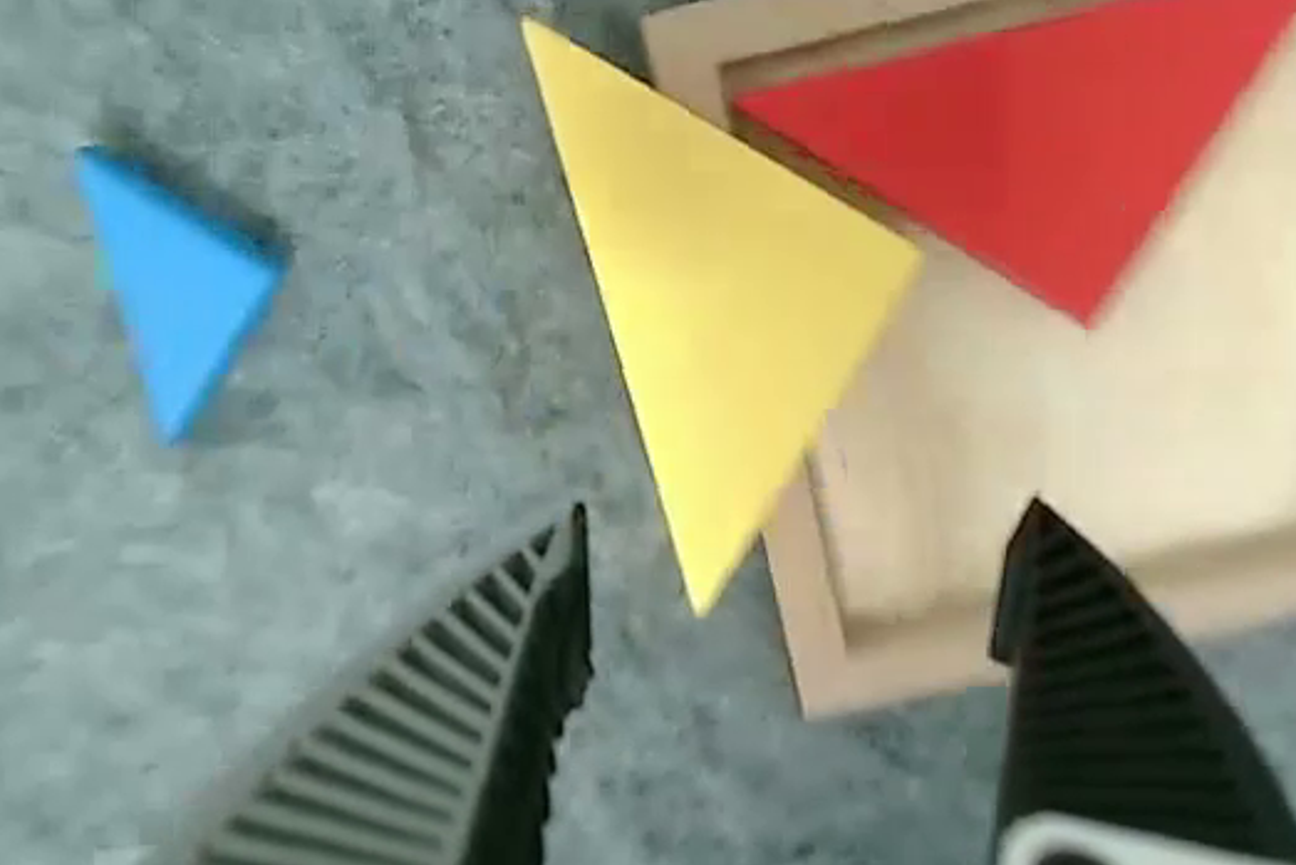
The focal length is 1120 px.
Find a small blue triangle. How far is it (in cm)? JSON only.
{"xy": [169, 283], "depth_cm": 18.0}
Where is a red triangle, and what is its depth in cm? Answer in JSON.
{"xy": [1054, 135], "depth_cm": 17.5}
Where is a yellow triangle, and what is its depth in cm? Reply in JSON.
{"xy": [717, 283], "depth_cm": 16.0}
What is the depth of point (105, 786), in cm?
20.6
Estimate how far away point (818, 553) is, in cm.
19.1
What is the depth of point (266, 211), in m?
0.181
